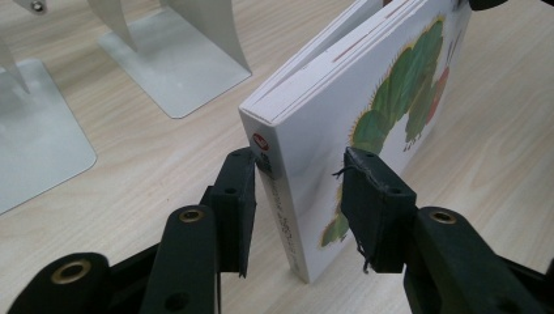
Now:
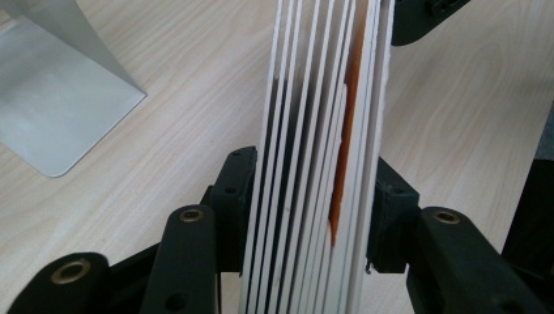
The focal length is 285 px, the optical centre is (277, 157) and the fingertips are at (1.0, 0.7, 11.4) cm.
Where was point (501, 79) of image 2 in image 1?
out of view
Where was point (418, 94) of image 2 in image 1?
[481, 115]
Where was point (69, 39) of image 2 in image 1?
[202, 26]
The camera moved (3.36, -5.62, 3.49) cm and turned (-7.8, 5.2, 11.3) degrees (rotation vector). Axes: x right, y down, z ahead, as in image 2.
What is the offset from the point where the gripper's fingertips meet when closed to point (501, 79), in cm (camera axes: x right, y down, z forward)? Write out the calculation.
In image 1: out of view, so can't triangulate
Depth by eye: about 24.7 cm
Right of the camera: about 19.7 cm
Down from the camera: about -6.9 cm
From the fingertips = (right, down, depth) - fingertips = (19.7, -6.9, 24.7) - (1.0, 0.7, 11.4) = (18.7, -7.6, 13.3) cm
Would the fingertips close on that exact spot? no
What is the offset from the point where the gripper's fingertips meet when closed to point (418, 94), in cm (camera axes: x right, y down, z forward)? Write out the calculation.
In image 1: (481, 115)
Lens distortion: small
Without the rotation = (481, 115) rotated by (7.8, -5.2, -11.3) degrees = (436, 42)
Disparity in y = 42 - 94 = -52 px
Pixels from centre = 42 - 157 = -115 px
Depth = (focal length * move down - pixels from centre * move ahead) / disparity = (285 * (-5.62) - (-115) * 3.49) / (-52) = (-1601.7 - (-401.35)) / (-52) = -1200.35 / (-52) = 23.1 cm
Right of the camera: about 11.6 cm
Down from the camera: about -5.1 cm
From the fingertips = (right, down, depth) - fingertips = (11.6, -5.1, 23.1) - (1.0, 0.7, 11.4) = (10.6, -5.8, 11.7) cm
Would the fingertips close on that exact spot? no
